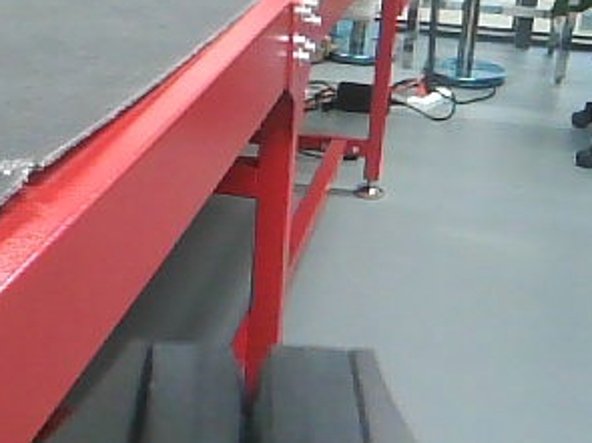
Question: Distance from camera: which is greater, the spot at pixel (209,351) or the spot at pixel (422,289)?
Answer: the spot at pixel (422,289)

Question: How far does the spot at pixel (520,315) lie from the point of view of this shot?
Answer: 215.2 cm

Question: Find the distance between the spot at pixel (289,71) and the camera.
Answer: 107.1 cm

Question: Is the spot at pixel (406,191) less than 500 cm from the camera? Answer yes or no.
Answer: yes

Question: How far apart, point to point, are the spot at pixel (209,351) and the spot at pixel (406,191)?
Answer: 268.1 cm

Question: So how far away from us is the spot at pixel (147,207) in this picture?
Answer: 62.2 cm

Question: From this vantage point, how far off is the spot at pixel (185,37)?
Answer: 84.3 cm

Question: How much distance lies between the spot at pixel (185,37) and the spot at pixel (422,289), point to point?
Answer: 147.4 cm

